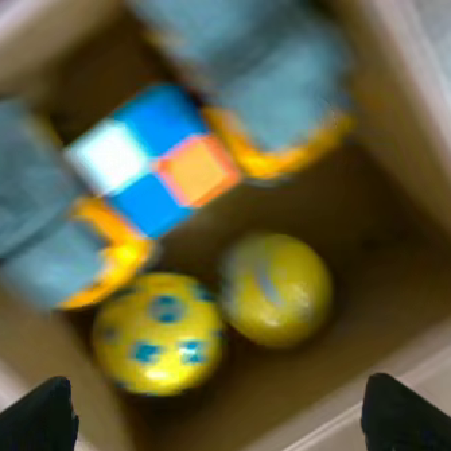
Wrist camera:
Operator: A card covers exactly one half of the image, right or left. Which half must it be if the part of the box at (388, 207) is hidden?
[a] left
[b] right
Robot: [b] right
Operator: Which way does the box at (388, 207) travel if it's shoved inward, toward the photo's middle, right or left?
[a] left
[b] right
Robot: [a] left
